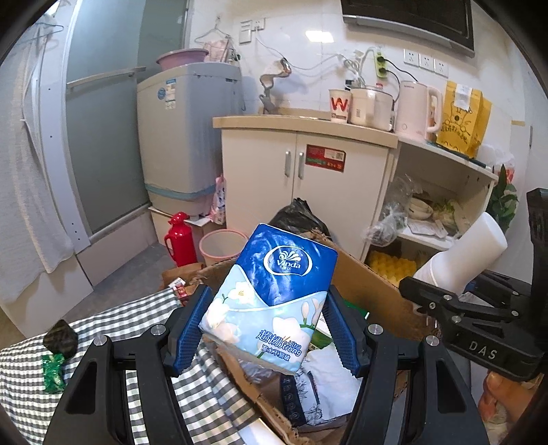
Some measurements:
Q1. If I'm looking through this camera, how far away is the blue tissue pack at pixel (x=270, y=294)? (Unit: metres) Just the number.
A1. 0.099

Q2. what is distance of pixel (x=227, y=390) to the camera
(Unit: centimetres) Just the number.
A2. 22.0

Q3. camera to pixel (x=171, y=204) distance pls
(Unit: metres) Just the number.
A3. 1.066

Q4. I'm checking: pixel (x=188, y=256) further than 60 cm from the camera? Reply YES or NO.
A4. YES

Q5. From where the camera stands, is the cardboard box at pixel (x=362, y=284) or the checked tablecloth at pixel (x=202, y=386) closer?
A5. checked tablecloth

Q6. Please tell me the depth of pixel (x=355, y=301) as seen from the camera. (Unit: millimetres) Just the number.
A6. 324

